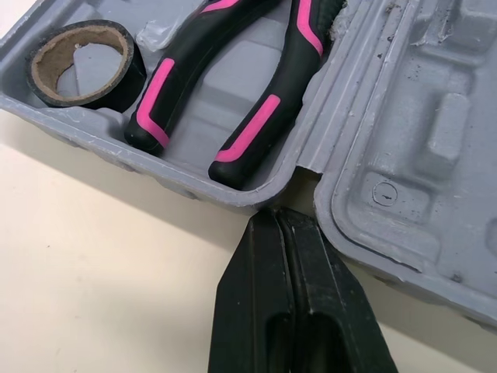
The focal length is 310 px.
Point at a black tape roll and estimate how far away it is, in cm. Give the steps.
Position in the image: (81, 61)
Edges: (28, 59), (144, 68)
Span in the image = √((144 − 28)² + (68 − 59)²) = 116 px
Actual span ≈ 4.4 cm
Depth = focal length × actual span ÷ span in the image = 310 × 4.4 ÷ 116 = 11.8 cm
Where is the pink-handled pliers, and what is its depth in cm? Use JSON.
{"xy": [261, 118], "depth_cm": 9.2}
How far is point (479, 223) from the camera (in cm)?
8.6
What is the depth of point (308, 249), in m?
0.07
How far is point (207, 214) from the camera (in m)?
0.10
